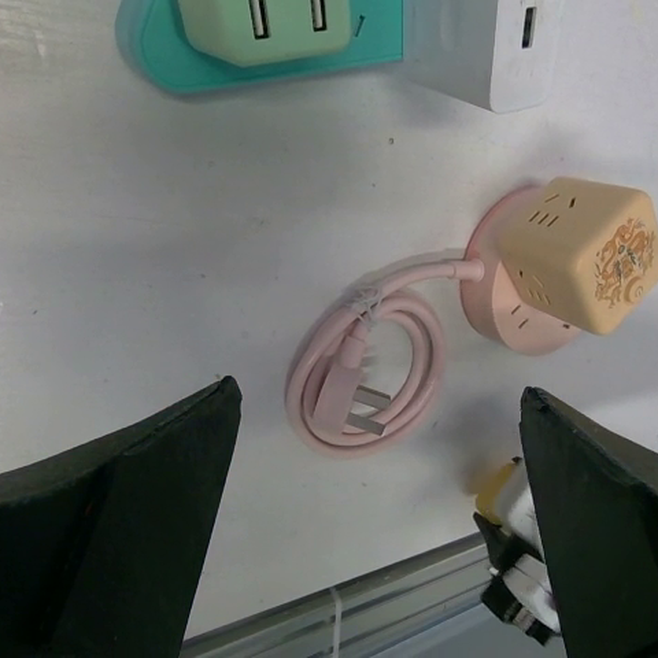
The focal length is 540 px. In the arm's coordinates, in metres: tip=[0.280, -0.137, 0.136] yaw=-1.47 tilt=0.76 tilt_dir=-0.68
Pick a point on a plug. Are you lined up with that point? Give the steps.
Plug: pixel (247, 33)
Spot straight below the gripper: (236, 286)
Gap right in the picture ≈ -0.014 m, after correcting for the viewing angle (in raw pixels, the point is right of the landing spot)
Gap up in the picture ≈ 0.094 m
Picture right, in the arm's axes = (cos(yaw), sin(yaw)) = (cos(-1.47), sin(-1.47)) = (0.101, -0.995)
Picture up, in the arm's axes = (-sin(yaw), cos(yaw)) = (0.995, 0.101)
Move = gap right · picture right + gap up · picture up = -0.014 · (0.101, -0.995) + 0.094 · (0.995, 0.101) = (0.092, 0.023) m
Target = tip + move = (0.280, -0.137) + (0.092, 0.023) = (0.372, -0.114) m
Length of the move = √(0.092² + 0.023²) = 0.095 m
Lined up (within 0.02 m)? 0.095 ≥ 0.02, so no
